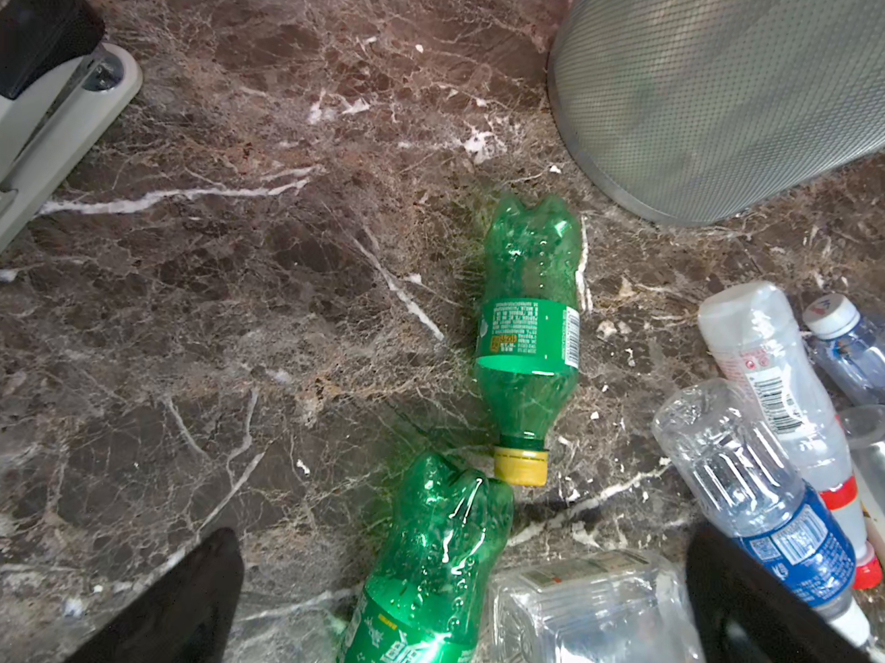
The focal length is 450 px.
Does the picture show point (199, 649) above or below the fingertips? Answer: Point (199, 649) appears below the fingertips in the picture.
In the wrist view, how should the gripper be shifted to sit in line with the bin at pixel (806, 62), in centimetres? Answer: Adjust 16.3 cm to the right and 8.2 cm up.
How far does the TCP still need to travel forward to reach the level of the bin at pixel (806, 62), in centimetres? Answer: Roughly 16.9 cm.
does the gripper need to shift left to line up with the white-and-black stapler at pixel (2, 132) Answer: yep
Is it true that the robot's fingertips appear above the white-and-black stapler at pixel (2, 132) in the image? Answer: Nope.
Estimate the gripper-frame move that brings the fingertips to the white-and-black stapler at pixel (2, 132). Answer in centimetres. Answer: Measured from the fingertips in the gripper's own frame, the white-and-black stapler at pixel (2, 132) lies 22.3 cm to the left, 5.3 cm up and 17.4 cm forward.
